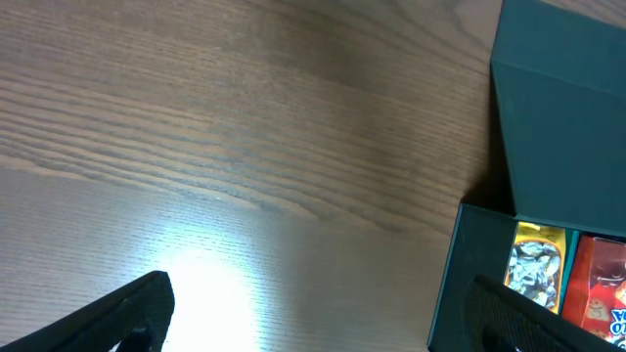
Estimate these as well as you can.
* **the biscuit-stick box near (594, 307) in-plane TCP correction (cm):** right: 28.9 and down: 19.3
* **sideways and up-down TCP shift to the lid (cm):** right: 28.8 and up: 4.3
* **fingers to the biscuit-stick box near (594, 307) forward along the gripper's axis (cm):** 16.3
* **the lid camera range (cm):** 37.1
